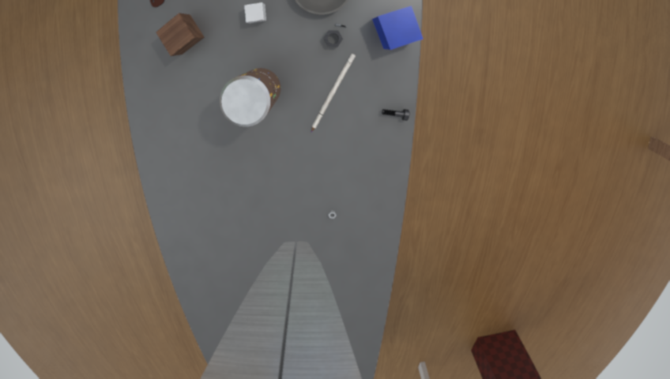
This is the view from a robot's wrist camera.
Question: What depth would a depth sensor at the camera report for the pencil @ (333, 91)? Reply in plain English.
Answer: Close to 1.6ft.

Question: Quick check: how far is the pencil @ (333, 91) from the nut @ (333, 32)? Reply in plain English.
Answer: Best guess: 0.3ft.

Question: Is the block @ (397, 28) at a shallower depth than the spot at pixel (601, 228)?
Answer: Yes.

Question: Any idea how far the bolt @ (397, 114) is from the can @ (250, 96)? Reply in plain English.
Answer: Roughly 0.8ft.

Question: Does the can @ (250, 96) appear deeper in the image than the bolt @ (397, 114)?
Answer: No.

Question: How far apart, point to point, are the spot at pixel (593, 210) and the block @ (397, 28)? Reply in plain English.
Answer: Roughly 7.1ft.

